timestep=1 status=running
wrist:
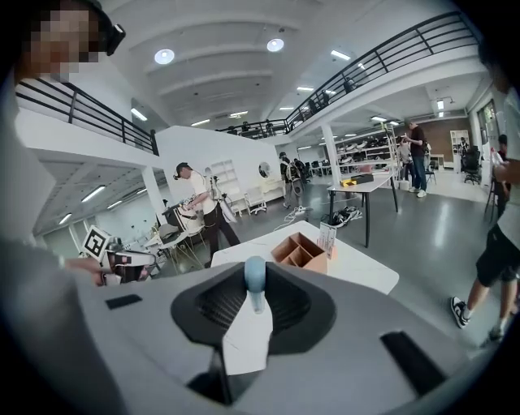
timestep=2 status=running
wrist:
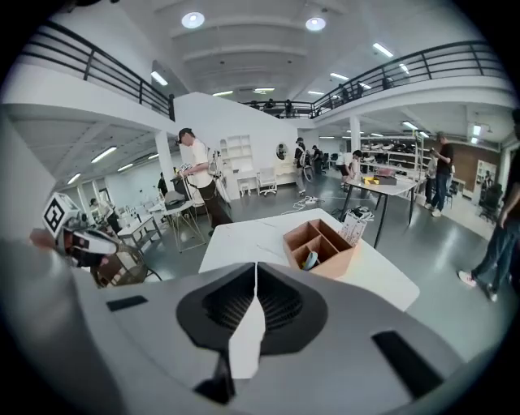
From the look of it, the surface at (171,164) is 2.91 m from the camera.
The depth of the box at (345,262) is 0.30 m.
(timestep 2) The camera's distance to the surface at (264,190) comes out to 3.74 m.
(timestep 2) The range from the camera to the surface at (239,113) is 3.30 m.
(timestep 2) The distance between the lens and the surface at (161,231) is 2.51 m.
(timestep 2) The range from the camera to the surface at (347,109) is 2.93 m.
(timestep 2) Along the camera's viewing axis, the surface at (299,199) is 3.02 m out.
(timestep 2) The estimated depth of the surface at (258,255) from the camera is 0.48 m.
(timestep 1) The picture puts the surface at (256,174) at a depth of 4.24 m.
